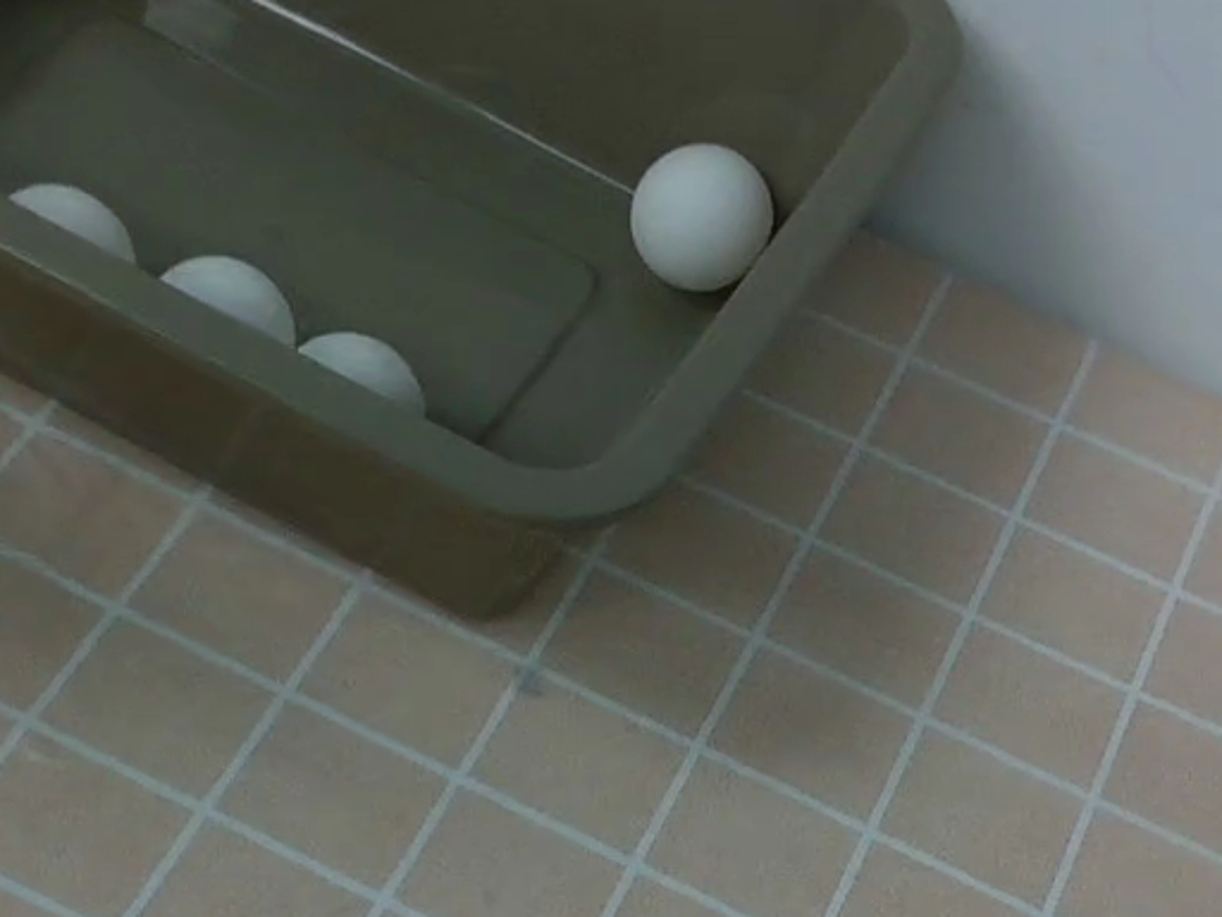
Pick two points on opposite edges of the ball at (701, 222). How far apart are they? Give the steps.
Physical size ≈ 3.9 cm
Opposite edges: (701, 144), (701, 290)
Size in the image = 290 - 144 = 146 px
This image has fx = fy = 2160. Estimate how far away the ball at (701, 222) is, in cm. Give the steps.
Distance from the camera = focal length · physical size / size in the image = 2160 · 3.9 / 146 = 57.7 cm
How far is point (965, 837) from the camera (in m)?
0.539
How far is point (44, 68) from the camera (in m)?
0.624
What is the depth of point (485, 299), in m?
0.606
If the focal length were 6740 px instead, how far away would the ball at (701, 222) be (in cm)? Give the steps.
Distance from the camera = focal length · physical size / size in the image = 6740 · 3.9 / 146 = 180.0 cm
